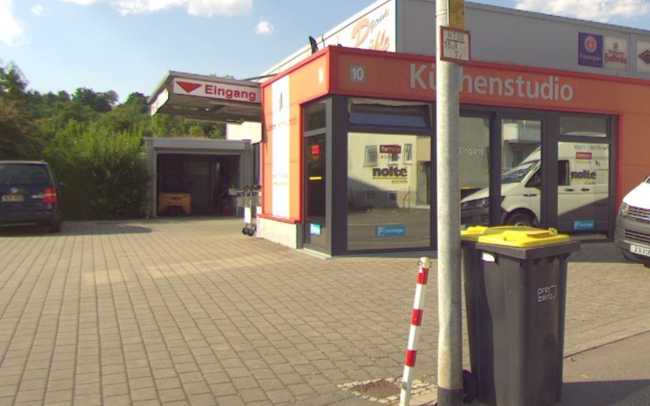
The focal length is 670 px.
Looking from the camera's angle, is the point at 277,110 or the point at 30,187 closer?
the point at 277,110

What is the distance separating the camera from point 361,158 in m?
43.3

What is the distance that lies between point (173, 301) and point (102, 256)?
175 inches

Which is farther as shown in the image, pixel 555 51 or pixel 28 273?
pixel 555 51

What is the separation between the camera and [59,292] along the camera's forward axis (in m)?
7.99

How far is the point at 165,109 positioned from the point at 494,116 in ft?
35.5

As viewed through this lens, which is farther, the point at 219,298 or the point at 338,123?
the point at 338,123

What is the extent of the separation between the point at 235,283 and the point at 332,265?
1.59 m

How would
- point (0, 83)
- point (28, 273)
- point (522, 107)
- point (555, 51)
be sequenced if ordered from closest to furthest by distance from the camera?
point (28, 273) < point (522, 107) < point (555, 51) < point (0, 83)

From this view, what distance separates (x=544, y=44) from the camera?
13.4 meters

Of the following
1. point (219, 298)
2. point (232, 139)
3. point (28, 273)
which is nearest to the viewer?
point (219, 298)

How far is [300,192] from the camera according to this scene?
1192cm

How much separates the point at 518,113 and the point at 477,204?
2025mm

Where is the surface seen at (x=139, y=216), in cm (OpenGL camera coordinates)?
(-567, -41, -2246)

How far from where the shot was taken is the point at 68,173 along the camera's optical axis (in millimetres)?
21384

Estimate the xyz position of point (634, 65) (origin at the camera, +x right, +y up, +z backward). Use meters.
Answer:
(6.95, 3.00, -14.17)

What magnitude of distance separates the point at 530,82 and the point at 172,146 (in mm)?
14470

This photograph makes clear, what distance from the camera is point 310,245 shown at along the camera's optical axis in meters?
11.7

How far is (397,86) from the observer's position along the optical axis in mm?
10784

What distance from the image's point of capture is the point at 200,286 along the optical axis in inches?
324

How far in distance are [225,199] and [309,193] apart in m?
14.4

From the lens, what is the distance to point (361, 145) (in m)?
43.5

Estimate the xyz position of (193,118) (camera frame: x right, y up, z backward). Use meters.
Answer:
(-3.57, 2.30, -19.69)
